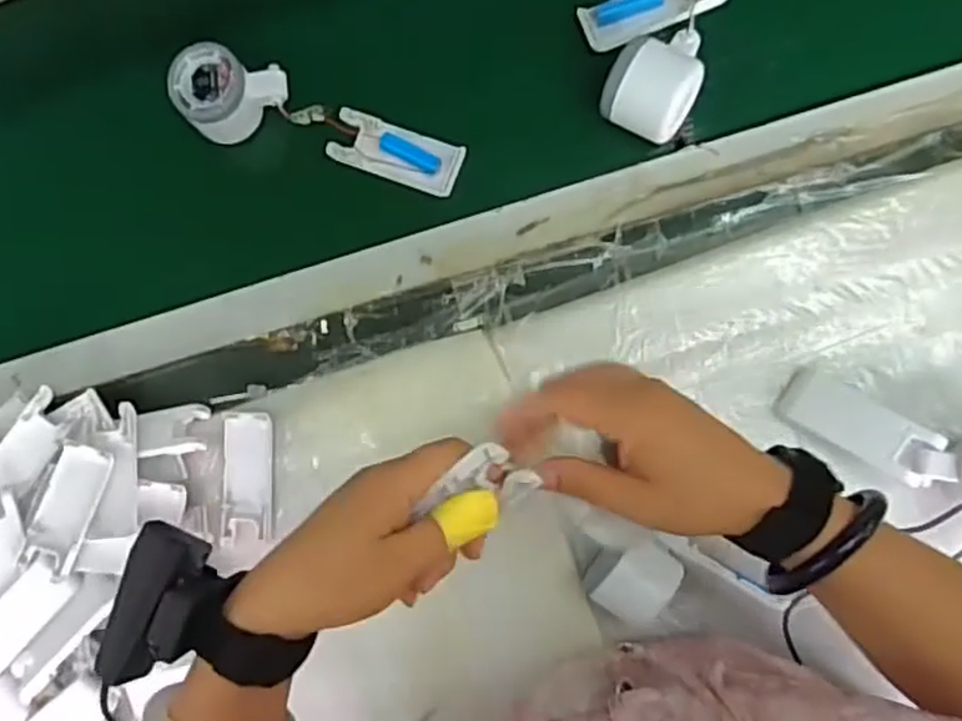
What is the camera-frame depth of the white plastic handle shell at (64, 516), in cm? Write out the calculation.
Edges: (97, 449), (45, 565)
Actual size across the view ≈ 9.6 cm
Size in the image = sqrt((97 - 45)^2 + (565 - 449)^2) = 127 px
Focal length ≈ 780 px
Distance = focal length * actual size / size in the image = 780 * 9.6 / 127 = 59.0 cm
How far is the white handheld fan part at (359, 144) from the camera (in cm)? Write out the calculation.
Edges: (166, 73), (457, 180)
Actual size across the view ≈ 23.7 cm
Size in the image = sqrt((457 - 166)^2 + (180 - 73)^2) = 310 px
Distance = focal length * actual size / size in the image = 780 * 23.7 / 310 = 59.6 cm
